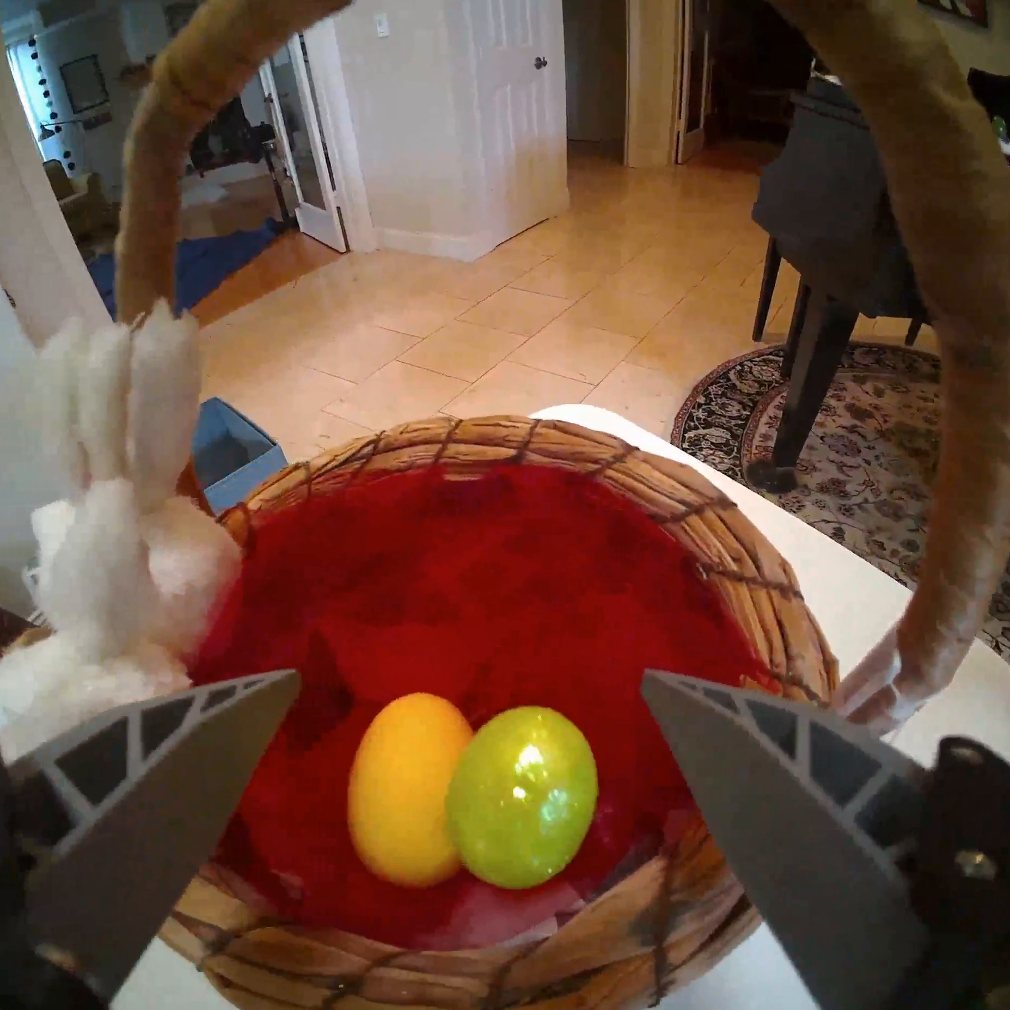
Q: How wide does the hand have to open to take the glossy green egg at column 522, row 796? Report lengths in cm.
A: 3.4 cm.
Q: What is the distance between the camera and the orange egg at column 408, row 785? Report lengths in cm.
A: 13.6 cm.
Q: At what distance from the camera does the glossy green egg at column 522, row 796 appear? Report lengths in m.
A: 0.111 m.
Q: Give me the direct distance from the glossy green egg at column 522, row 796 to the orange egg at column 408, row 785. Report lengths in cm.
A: 3.8 cm.
